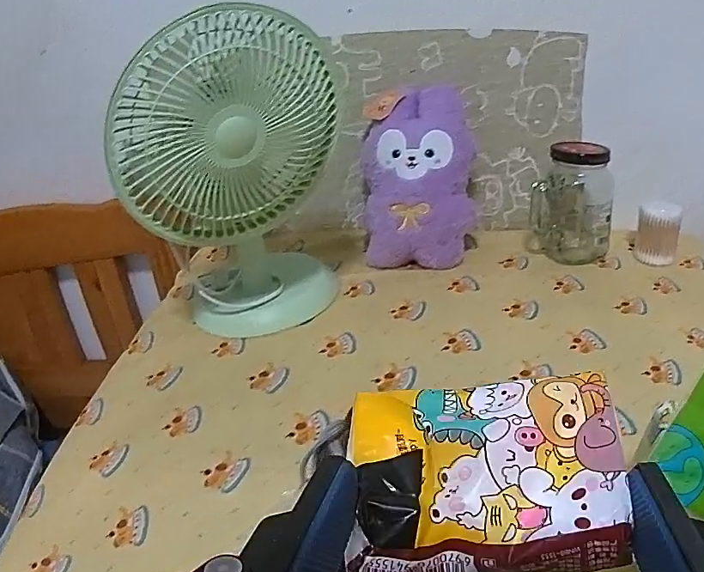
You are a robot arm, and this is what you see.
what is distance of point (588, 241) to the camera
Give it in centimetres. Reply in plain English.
The z-distance from the camera to point (588, 241) is 58.6 centimetres.

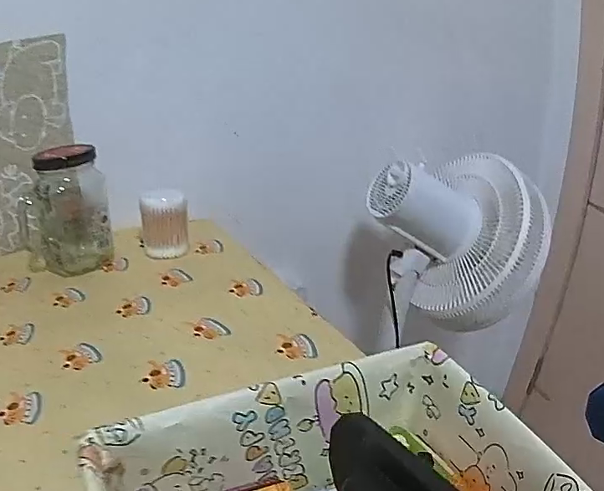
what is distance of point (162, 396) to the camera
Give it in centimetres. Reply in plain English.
The z-distance from the camera to point (162, 396) is 36.4 centimetres.

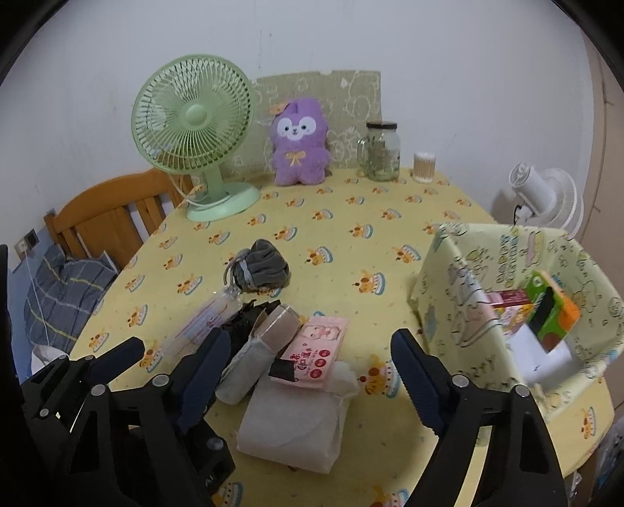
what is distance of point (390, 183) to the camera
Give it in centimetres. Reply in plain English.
The z-distance from the camera to point (390, 183) is 51.3 centimetres.

